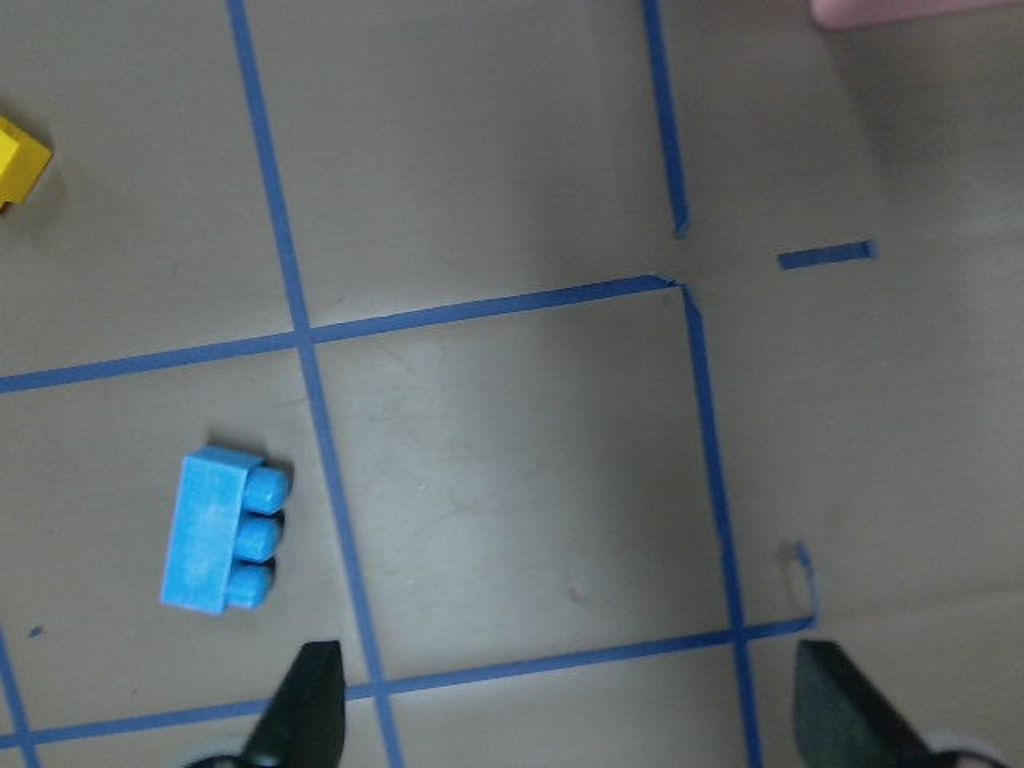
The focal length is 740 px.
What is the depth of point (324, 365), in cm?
46.5
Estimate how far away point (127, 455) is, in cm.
47.2
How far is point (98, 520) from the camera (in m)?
0.48
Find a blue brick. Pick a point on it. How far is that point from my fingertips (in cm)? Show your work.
Where the fingertips would meet: at (573, 653), depth ≈ 16.0 cm
Blue brick: at (226, 536), depth ≈ 44.7 cm
Forward = object depth − fingertip depth = 44.7 − 16.0 = 28.7 cm
Right of the fingertips ≈ -18.7 cm
Down from the fingertips ≈ 3.3 cm
Total distance = √(forward² + right² + down²) = √(28.7² + (-18.7)² + 3.3²) = 34.4 cm
